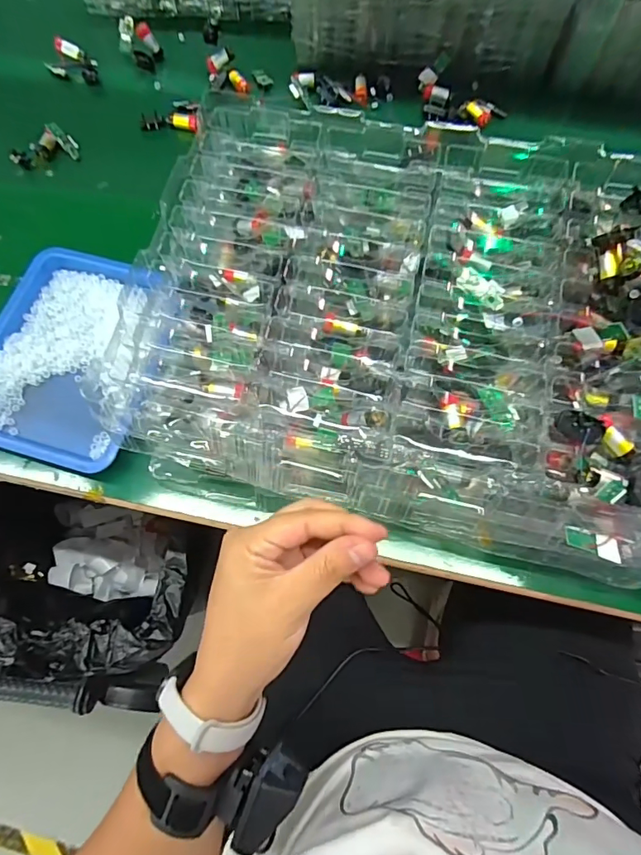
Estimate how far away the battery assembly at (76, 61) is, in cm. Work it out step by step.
Edge pixels: (46, 66), (100, 80)
True size ≈ 7.5 cm
Size in pixels = sqrt((100 - 46)^2 + (80 - 66)^2) = 56 px
Focal length ≈ 470 px
Distance = focal length * true size / size in pixels = 470 * 7.5 / 56 = 62.9 cm
